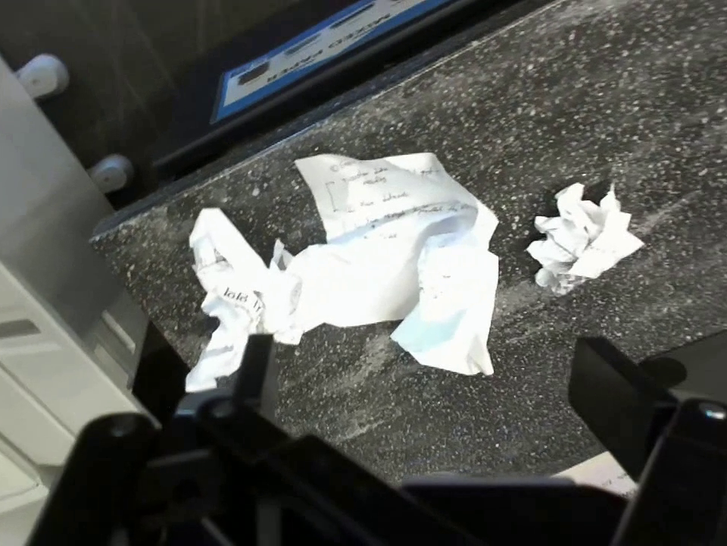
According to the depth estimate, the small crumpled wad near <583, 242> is 44 cm from the camera.
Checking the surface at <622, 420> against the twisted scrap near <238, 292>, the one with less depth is the surface at <622, 420>.
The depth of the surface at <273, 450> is 9 cm.
